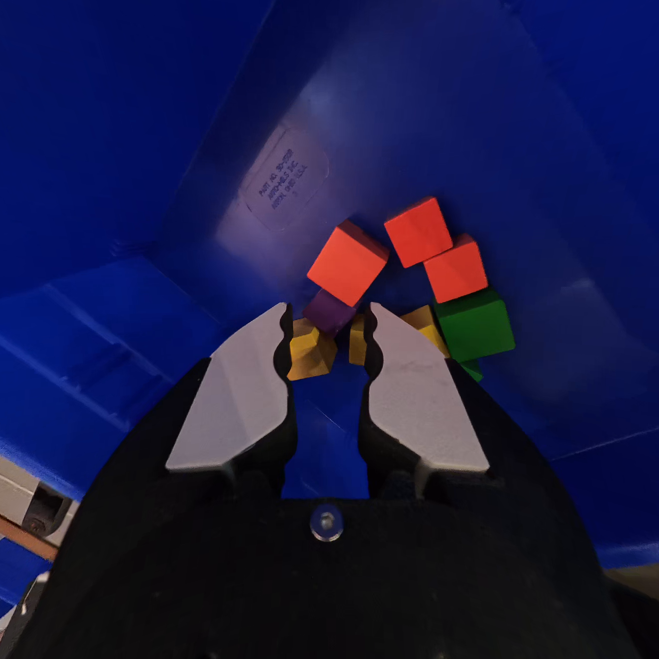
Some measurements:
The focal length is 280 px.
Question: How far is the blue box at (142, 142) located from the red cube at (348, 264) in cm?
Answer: 9.1

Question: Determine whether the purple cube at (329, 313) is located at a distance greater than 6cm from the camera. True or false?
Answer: true

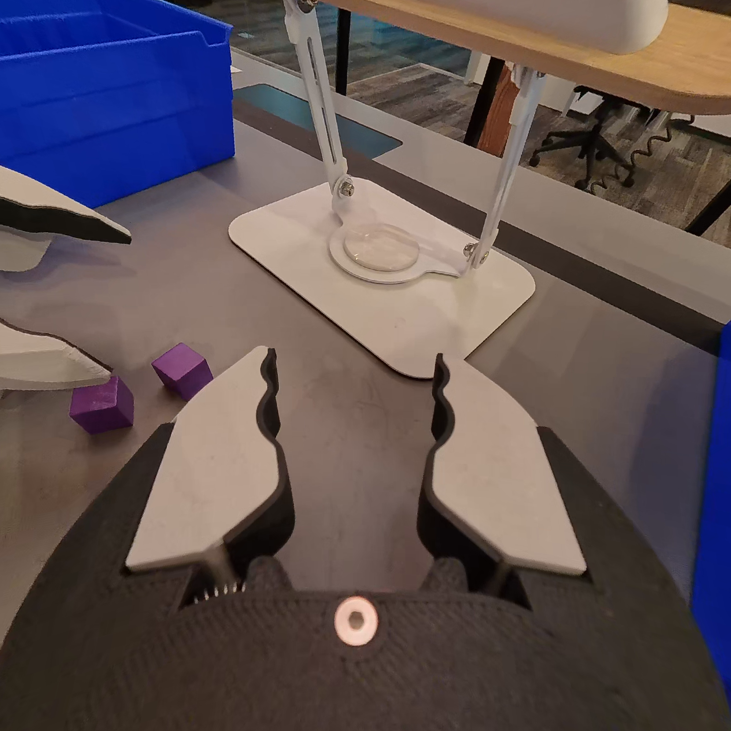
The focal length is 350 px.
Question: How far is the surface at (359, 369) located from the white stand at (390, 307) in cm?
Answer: 6.0

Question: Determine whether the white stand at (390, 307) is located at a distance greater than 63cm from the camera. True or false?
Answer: false

